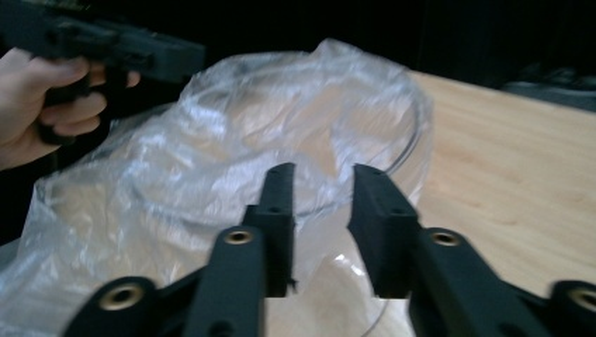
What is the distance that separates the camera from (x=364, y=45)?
60.65 inches

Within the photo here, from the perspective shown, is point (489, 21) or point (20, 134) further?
point (489, 21)

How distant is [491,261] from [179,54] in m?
0.29

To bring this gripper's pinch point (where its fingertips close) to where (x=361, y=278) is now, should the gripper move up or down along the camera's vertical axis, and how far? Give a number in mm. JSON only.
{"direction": "down", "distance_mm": 86}

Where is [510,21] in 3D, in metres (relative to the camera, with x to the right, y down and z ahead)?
(0.981, -0.677, 1.385)

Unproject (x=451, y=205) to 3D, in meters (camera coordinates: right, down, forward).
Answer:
(0.157, 0.037, 0.307)

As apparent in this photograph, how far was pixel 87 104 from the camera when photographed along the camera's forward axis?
0.797 ft

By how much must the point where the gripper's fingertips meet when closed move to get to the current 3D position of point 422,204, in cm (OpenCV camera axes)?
(12.1, 2.8, 20.3)

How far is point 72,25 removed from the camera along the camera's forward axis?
187 mm

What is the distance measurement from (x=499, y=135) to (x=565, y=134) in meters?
0.07

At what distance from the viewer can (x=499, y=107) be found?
1.414 feet

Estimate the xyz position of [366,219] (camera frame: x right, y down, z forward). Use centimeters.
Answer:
(2.0, 1.4, 8.6)

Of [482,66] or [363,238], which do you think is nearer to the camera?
[363,238]

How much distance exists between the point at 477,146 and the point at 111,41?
15.27 inches

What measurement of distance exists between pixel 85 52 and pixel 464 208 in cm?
34.1

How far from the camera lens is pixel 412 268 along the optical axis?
2.96 inches

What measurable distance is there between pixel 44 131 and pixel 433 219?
0.35 meters

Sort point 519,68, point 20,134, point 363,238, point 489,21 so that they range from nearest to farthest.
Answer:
point 363,238
point 20,134
point 489,21
point 519,68

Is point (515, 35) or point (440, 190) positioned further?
point (515, 35)

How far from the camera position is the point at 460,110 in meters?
0.44

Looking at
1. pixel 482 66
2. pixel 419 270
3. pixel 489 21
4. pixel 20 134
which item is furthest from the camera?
pixel 482 66

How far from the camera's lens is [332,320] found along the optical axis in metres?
0.24

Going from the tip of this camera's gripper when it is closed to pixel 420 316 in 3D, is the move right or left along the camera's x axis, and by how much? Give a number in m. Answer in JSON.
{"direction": "right", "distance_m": 0.019}

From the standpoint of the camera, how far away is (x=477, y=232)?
278mm

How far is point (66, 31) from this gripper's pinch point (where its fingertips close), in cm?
18.7

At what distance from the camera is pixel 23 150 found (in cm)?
25.0

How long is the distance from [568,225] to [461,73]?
55.16 inches
